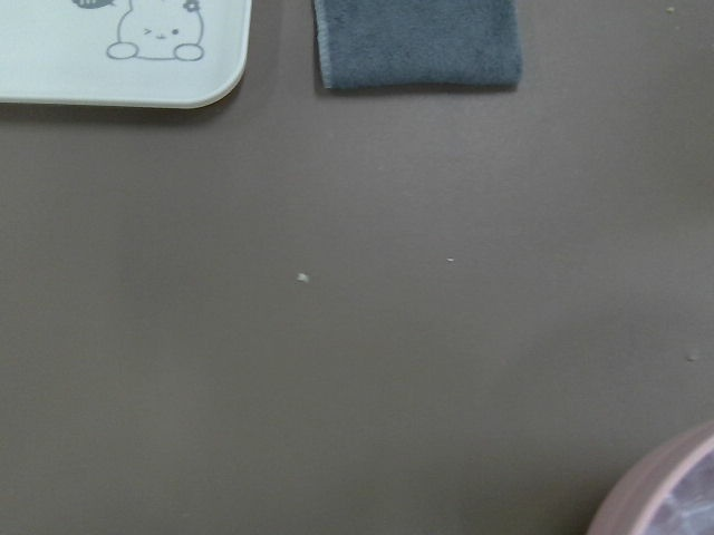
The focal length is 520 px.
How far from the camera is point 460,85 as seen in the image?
0.319 m

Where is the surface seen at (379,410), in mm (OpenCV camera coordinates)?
(12, 78, 277)

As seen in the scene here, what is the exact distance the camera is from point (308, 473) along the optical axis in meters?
0.271

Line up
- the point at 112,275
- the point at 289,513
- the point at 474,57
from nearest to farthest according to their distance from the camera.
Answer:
the point at 289,513
the point at 112,275
the point at 474,57

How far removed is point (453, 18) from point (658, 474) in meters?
0.270

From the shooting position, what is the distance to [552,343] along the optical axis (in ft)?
0.934

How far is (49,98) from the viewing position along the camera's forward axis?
307mm

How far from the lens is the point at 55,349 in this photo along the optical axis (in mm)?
284

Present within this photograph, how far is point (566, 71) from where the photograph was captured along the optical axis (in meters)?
0.320

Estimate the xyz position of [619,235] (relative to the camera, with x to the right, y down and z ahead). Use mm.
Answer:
(151, -17, 298)

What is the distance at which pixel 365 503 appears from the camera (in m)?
0.267

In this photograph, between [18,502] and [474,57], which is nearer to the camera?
[18,502]

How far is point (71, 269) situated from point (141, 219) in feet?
0.156

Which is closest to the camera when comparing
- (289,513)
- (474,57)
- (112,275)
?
(289,513)

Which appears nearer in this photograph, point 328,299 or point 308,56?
point 328,299

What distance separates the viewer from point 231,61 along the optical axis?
0.316m

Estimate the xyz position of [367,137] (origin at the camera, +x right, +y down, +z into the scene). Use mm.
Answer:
(6, -77, 311)

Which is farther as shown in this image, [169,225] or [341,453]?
[169,225]

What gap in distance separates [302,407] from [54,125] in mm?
227

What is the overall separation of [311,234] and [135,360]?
0.391ft

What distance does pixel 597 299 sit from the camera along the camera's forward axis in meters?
0.290

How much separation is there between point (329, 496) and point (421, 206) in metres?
0.167

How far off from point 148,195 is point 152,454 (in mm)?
145
